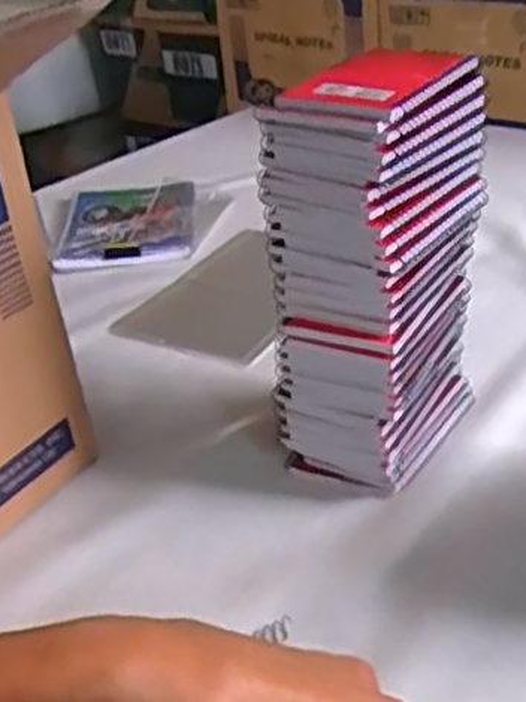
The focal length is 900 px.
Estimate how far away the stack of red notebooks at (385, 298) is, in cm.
64.3
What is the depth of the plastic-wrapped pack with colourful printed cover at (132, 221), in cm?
111.1
